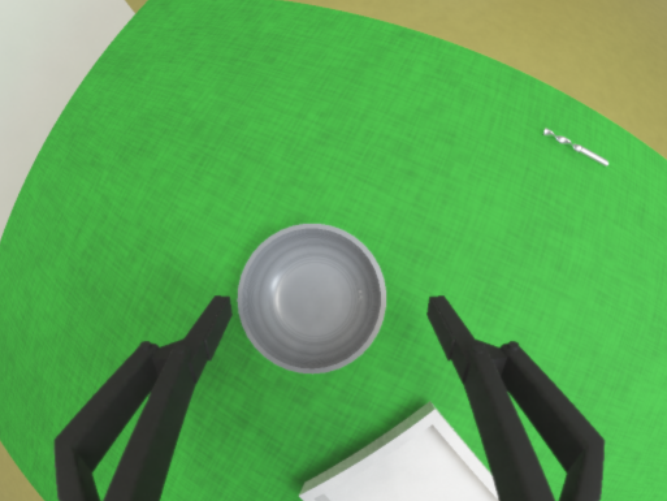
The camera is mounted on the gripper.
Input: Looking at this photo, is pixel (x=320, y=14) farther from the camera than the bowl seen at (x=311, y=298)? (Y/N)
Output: Y.
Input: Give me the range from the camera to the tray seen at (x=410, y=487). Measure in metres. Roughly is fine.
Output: 0.18 metres.
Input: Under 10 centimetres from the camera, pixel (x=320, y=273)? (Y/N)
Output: N.
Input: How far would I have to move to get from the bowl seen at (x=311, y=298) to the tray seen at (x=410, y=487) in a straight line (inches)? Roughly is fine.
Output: 6 inches.
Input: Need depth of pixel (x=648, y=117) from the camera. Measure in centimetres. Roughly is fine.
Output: 103 centimetres.
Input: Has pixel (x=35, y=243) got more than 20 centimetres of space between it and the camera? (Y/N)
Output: Y.
